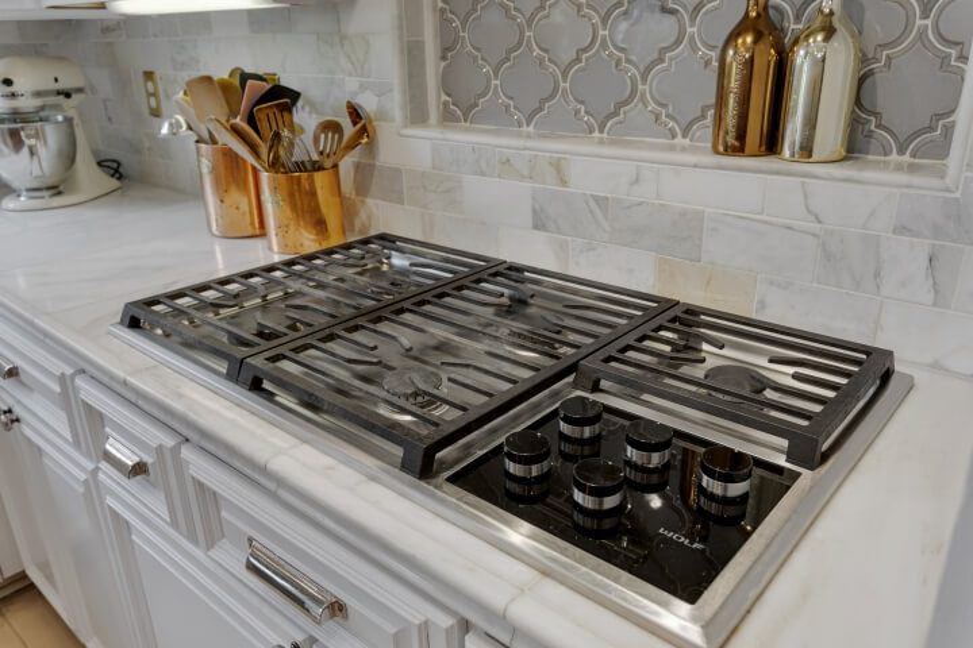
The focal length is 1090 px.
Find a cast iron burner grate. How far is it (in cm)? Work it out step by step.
Position in the image: (450, 354)
Endpoints: (247, 386), (673, 301)
Apparent span = √((673 − 247)² + (386 − 301)²) = 434 px
Real span ≈ 53.3 cm
Depth = focal length × real span / apparent span = 1090 × 53.3 / 434 = 133.9 cm
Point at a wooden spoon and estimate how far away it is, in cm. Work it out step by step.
Position in the image: (234, 142)
Endpoints: (207, 119), (265, 170)
Apparent span = √((265 − 207)² + (170 − 119)²) = 77 px
Real span ≈ 12.3 cm
Depth = focal length × real span / apparent span = 1090 × 12.3 / 77 = 174.1 cm
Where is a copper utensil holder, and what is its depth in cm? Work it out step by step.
Position in the image: (229, 193)
Endpoints: (211, 145), (245, 236)
Apparent span = √((245 − 211)² + (236 − 145)²) = 97 px
Real span ≈ 17.1 cm
Depth = focal length × real span / apparent span = 1090 × 17.1 / 97 = 192.2 cm
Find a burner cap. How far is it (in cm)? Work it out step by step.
Position in the image: (737, 381)
Endpoints: (704, 377), (772, 384)
Apparent span = √((772 − 704)² + (384 − 377)²) = 68 px
Real span ≈ 7.9 cm
Depth = focal length × real span / apparent span = 1090 × 7.9 / 68 = 126.6 cm
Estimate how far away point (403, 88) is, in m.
1.737
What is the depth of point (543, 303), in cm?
149.8
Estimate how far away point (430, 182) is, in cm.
176.3
